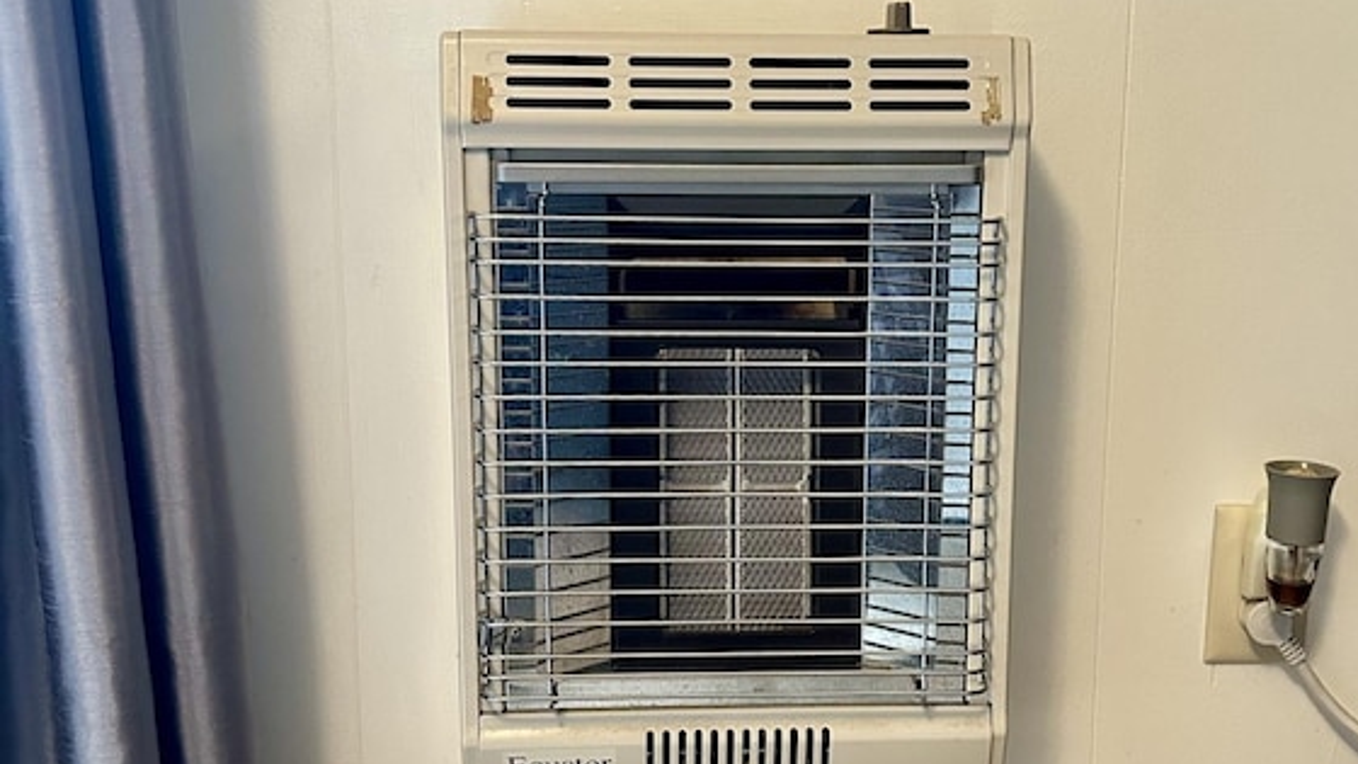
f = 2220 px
Now determine: the electrical outlet or the heater top vent grille at pixel [735, 90], which is farther from the camera?
electrical outlet
Estimate depth: the white wall heater at pixel [735, 418]. Report lengths in m. Leave out the unit.
1.5
What depth would a depth sensor at the camera report for the spot at pixel [134, 420]? Report lengths in m. Leave out the unit.
1.5
